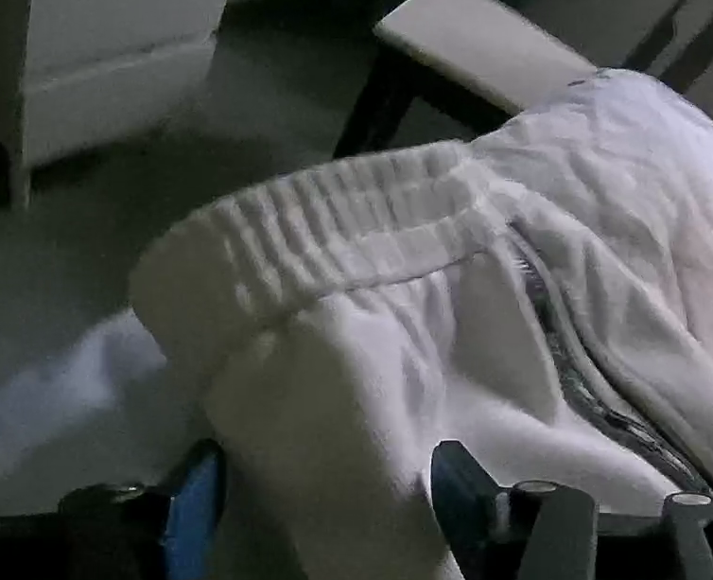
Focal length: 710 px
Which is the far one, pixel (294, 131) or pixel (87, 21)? pixel (294, 131)
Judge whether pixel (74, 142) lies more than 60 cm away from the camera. yes
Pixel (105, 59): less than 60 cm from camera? no
